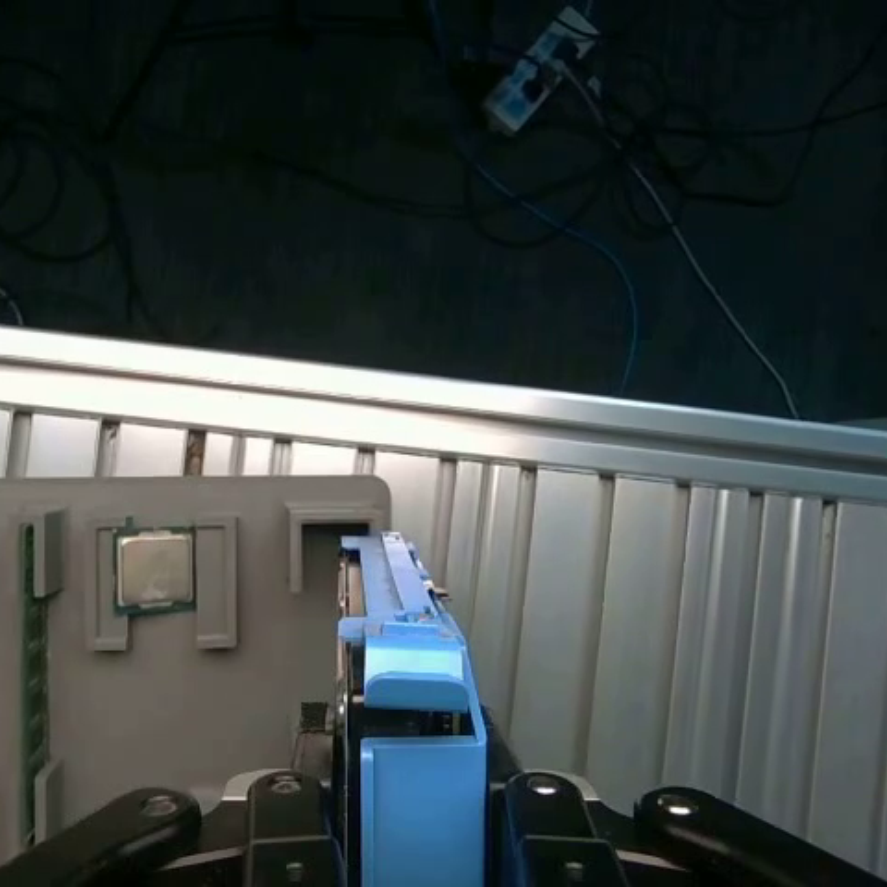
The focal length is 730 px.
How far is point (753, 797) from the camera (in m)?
0.36
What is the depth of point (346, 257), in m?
1.19
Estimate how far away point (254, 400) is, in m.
0.34
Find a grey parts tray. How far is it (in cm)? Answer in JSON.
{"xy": [132, 632], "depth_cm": 32.6}
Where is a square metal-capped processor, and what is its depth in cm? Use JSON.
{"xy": [157, 583], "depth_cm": 32.2}
